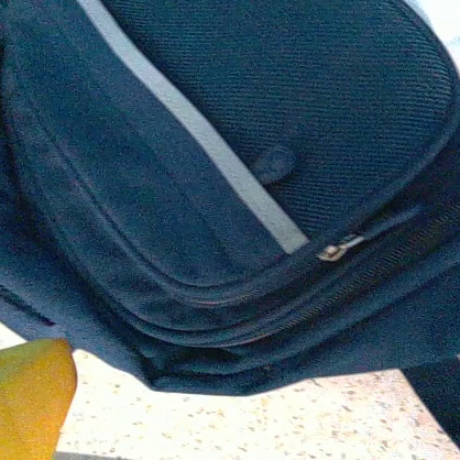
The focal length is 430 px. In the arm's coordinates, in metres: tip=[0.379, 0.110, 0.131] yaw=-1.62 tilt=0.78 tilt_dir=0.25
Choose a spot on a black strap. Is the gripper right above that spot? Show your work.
Black strap: pixel (445, 385)
Where the gripper would land: (347, 343)
Offset right in the image: about 0.036 m
Offset up in the image: about -0.019 m
Image right, in the arm's axes = (cos(yaw), sin(yaw)) = (cos(-1.62), sin(-1.62)) = (-0.049, -0.999)
Image up, in the arm's axes = (-sin(yaw), cos(yaw)) = (0.999, -0.049)
Move = offset right * image right + offset up * image up = 0.036 * (-0.049, -0.999) + (-0.019) * (0.999, -0.049) = (-0.021, -0.035) m
Target = tip + move = (0.379, 0.110) + (-0.021, -0.035) = (0.358, 0.075) m
Length of the move = sqrt((-0.021)^2 + (-0.035)^2) = 0.041 m
Lined up (within 0.02 m)? 0.041 >= 0.02, so no
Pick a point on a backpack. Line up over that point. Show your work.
Backpack: pixel (219, 168)
Where the gripper would land: (347, 343)
Offset right in the image: about -0.047 m
Offset up in the image: about 0.071 m
Image right, in the arm's axes = (cos(yaw), sin(yaw)) = (cos(-1.62), sin(-1.62)) = (-0.049, -0.999)
Image up, in the arm's axes = (-sin(yaw), cos(yaw)) = (0.999, -0.049)
Move = offset right * image right + offset up * image up = -0.047 * (-0.049, -0.999) + 0.071 * (0.999, -0.049) = (0.073, 0.043) m
Target = tip + move = (0.379, 0.110) + (0.073, 0.043) = (0.452, 0.153) m
Length of the move = sqrt(0.073^2 + 0.043^2) = 0.085 m
Already lined up (within 0.02 m)? 0.085 >= 0.02, so no
